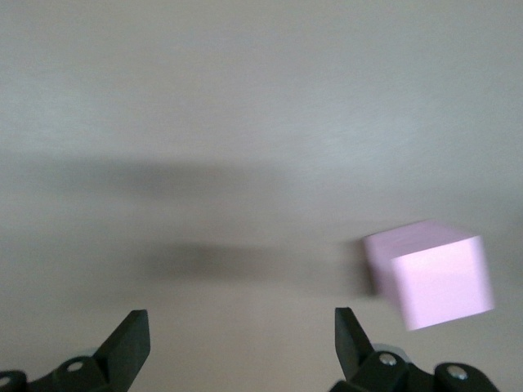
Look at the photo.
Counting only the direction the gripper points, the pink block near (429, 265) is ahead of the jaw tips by 3 in.
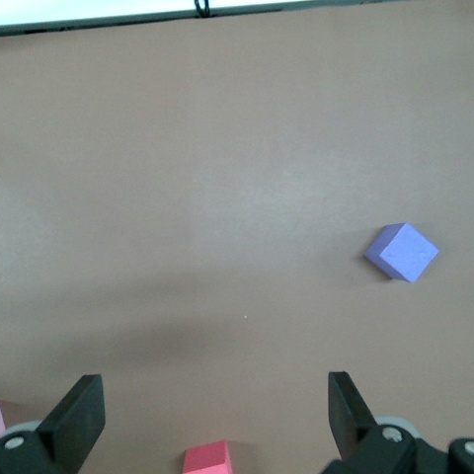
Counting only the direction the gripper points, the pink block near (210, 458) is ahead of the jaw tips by 13 in.
